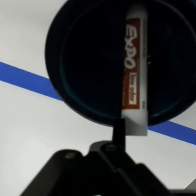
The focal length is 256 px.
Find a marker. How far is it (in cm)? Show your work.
Position in the image: (137, 62)
Endpoints: (134, 5), (134, 135)
Size in pixels = 135 - 5 = 130 px
Actual size ≈ 9.4 cm
Distance from the camera = focal length · actual size / size in pixels = 256 · 9.4 / 130 = 18.5 cm
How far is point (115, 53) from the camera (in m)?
0.22
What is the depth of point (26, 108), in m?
0.29
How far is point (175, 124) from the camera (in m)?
0.30
